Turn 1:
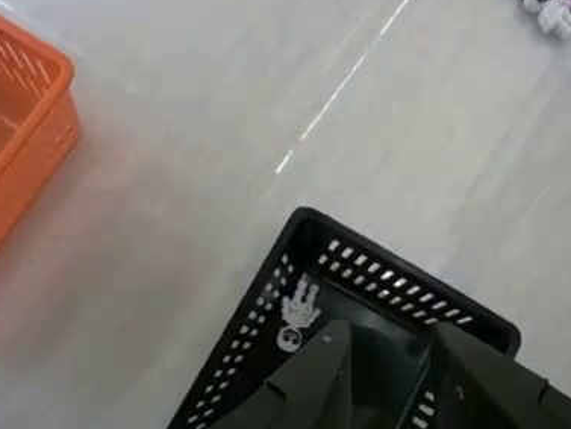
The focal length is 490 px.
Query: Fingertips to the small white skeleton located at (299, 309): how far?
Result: About 133 millimetres from the small white skeleton located at (299, 309).
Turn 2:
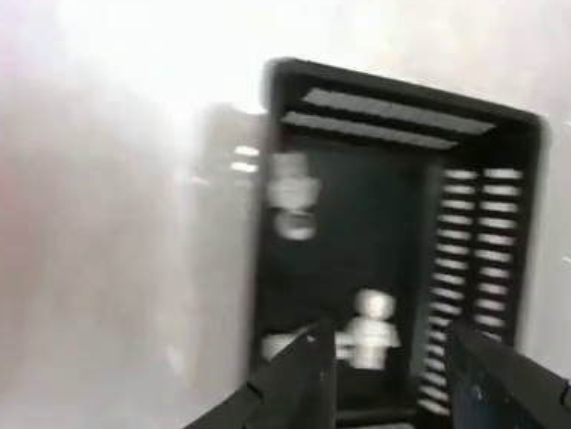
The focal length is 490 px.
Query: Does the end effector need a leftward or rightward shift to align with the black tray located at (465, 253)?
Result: Right for the black tray located at (465, 253).
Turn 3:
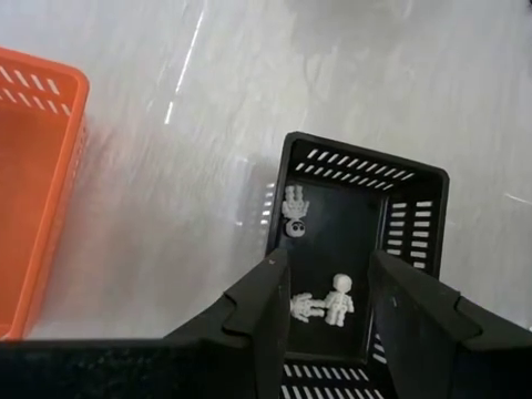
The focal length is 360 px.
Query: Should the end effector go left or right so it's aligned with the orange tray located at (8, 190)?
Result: Easy: left.
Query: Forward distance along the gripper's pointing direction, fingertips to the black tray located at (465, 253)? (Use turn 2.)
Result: Roughly 111 millimetres.
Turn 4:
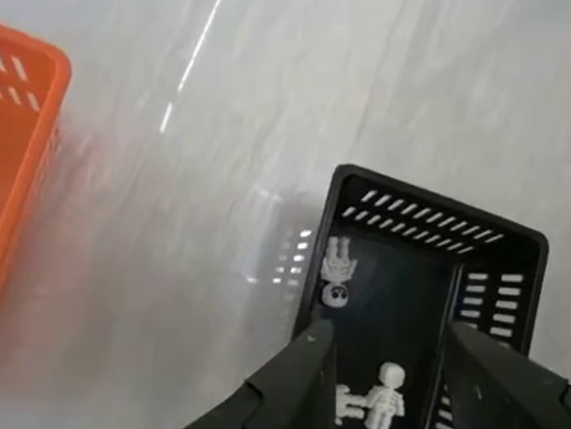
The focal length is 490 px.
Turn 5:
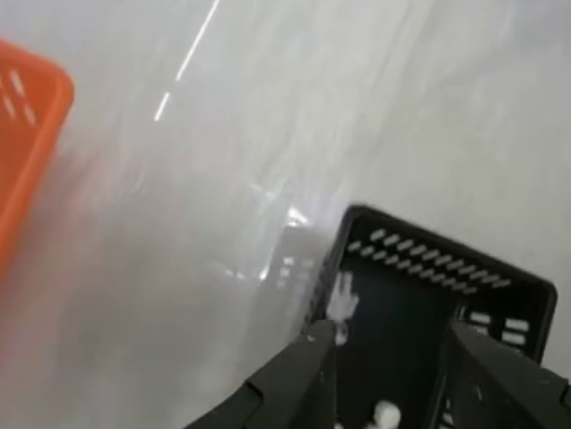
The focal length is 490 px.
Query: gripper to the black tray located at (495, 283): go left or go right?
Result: Pretty sure it's right.
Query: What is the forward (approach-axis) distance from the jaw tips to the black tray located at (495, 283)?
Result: That'd be 122 millimetres.
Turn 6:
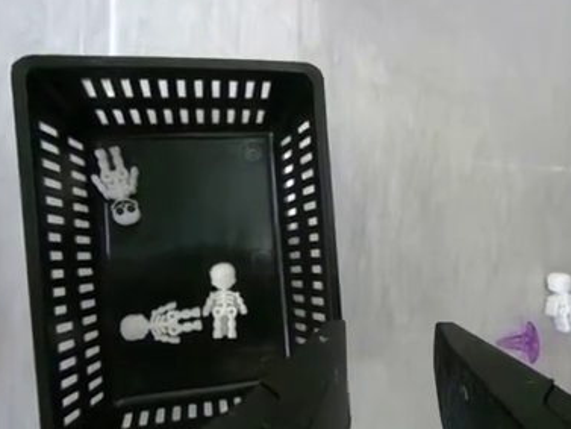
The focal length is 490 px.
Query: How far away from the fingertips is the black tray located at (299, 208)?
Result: That's about 124 millimetres.
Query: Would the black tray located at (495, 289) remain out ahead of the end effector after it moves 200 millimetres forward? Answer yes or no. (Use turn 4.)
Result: no
